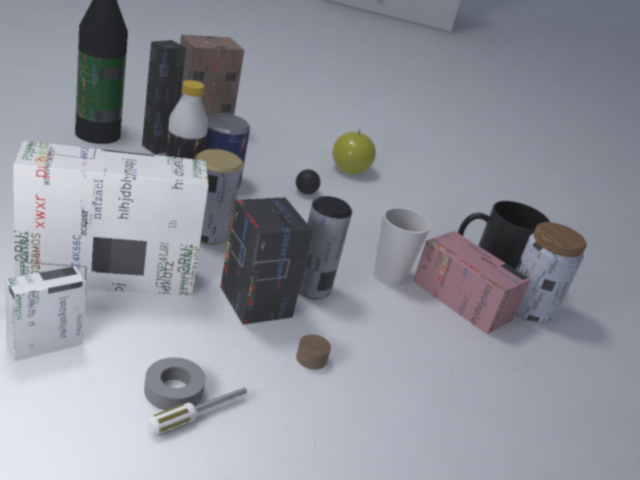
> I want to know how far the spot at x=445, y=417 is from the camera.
82.1 centimeters.
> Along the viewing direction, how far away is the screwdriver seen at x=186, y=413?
Roughly 72.1 centimeters from the viewpoint.
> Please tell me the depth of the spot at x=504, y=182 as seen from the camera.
Depth: 144.7 centimeters.
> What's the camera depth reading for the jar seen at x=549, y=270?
Roughly 97.9 centimeters from the viewpoint.
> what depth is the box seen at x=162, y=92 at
The camera is 117.5 centimeters from the box seen at x=162, y=92.
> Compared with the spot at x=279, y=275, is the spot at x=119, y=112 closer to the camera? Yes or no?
no
